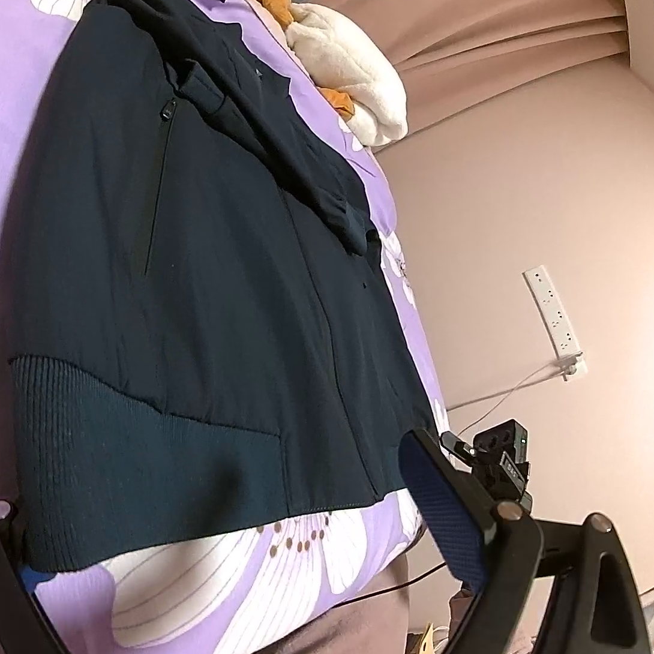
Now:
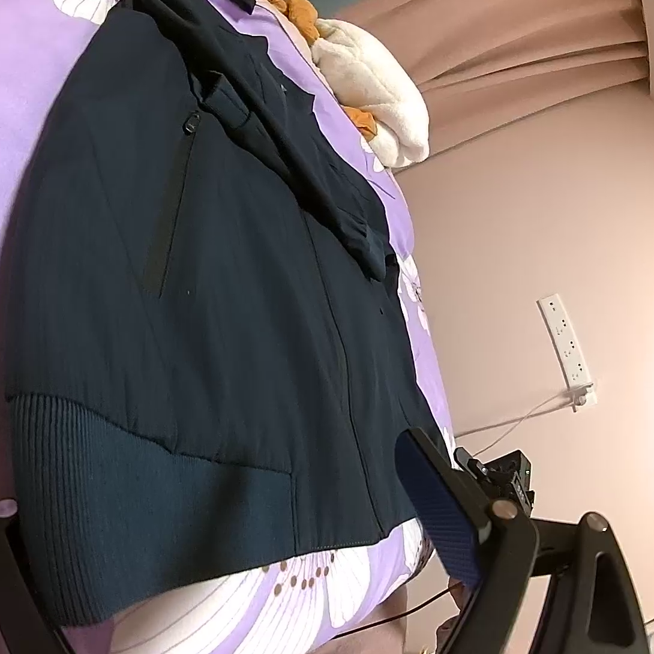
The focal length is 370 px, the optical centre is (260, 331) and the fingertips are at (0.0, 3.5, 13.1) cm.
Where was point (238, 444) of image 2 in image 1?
[227, 407]
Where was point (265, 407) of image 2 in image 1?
[251, 373]
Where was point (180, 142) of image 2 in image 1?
[158, 128]
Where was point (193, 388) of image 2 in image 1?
[181, 354]
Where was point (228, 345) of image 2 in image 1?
[212, 315]
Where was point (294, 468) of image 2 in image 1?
[283, 431]
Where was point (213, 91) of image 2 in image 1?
[188, 78]
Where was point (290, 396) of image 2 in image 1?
[276, 364]
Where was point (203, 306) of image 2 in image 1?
[187, 280]
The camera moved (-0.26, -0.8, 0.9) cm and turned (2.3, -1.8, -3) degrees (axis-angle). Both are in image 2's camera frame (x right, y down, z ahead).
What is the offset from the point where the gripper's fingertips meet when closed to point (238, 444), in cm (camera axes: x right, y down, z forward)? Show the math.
In image 1: (227, 407)
Lens distortion: too large to triangulate
Estimated depth ≈ 15.2 cm
Right of the camera ≈ -1.0 cm
Down from the camera ≈ 4.8 cm
Offset = (right, down, depth) − fingertips = (-1.0, 4.8, 15.2) − (0.0, 3.5, 13.1) = (-1.0, 1.3, 2.1) cm
Between the fingers? no
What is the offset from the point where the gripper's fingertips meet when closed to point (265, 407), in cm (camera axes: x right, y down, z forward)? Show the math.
In image 1: (251, 373)
Lens distortion: small
With the camera's turn undone = (251, 373) rotated by (-2.3, 1.8, 3) degrees = (260, 388)
Parallax in y = 388 − 407 = -19 px
Pixels from centre = 388 − 331 = 57 px
Depth = (focal length × move down − pixels from centre × move ahead) ÷ parallax = (370 × (-0.8) − 57 × 0.9) ÷ (-19) = (-296 − 51.3) ÷ (-19) = -347.3 ÷ (-19) = 18.3 cm
Right of the camera = (x − centre x) × depth ÷ focal length = (265 − 260) × 18.3 ÷ 370 = 0.2 cm
Down from the camera = (y − centre y) × depth ÷ focal length = (407 − 331) × 18.3 ÷ 370 = 3.8 cm
Offset = (right, down, depth) − fingertips = (0.2, 3.8, 18.3) − (0.0, 3.5, 13.1) = (0.2, 0.3, 5.2) cm
Between the fingers? no
